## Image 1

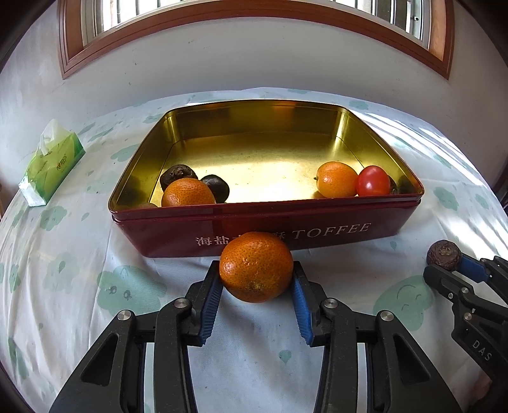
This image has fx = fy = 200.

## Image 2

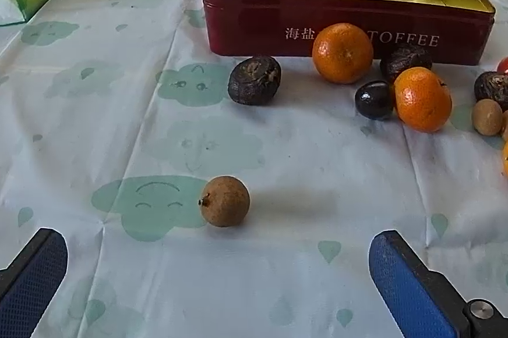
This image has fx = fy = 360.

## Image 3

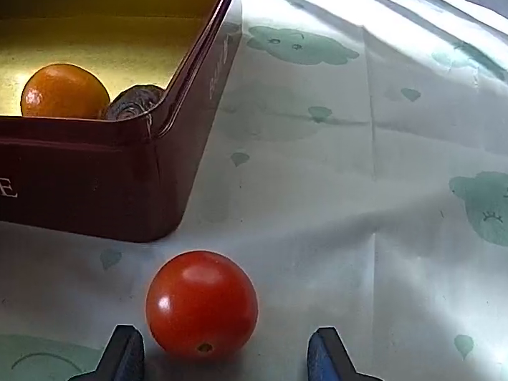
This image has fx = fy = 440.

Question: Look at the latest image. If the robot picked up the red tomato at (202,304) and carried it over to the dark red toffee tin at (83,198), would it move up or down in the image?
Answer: up

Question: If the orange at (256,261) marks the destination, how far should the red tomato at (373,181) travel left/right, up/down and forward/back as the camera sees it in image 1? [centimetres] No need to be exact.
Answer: left 9 centimetres, down 5 centimetres, back 3 centimetres

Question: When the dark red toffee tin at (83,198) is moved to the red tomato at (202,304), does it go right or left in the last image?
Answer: right

